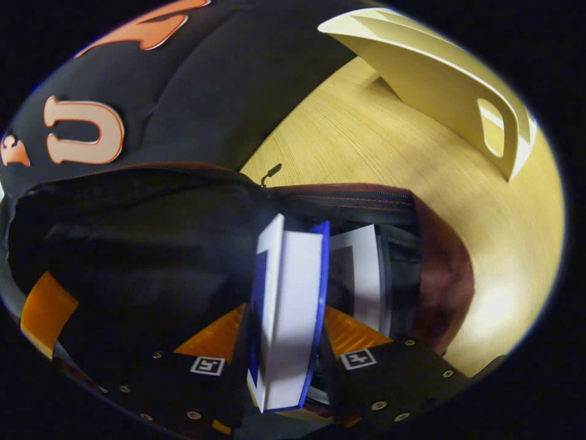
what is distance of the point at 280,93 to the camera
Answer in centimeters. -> 35.8 cm
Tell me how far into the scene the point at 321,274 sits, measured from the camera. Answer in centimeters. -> 9.8 cm
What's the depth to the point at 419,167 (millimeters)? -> 202 mm
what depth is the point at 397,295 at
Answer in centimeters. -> 17.6 cm
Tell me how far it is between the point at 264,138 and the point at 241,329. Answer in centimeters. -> 51.1 cm
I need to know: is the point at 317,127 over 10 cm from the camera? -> yes
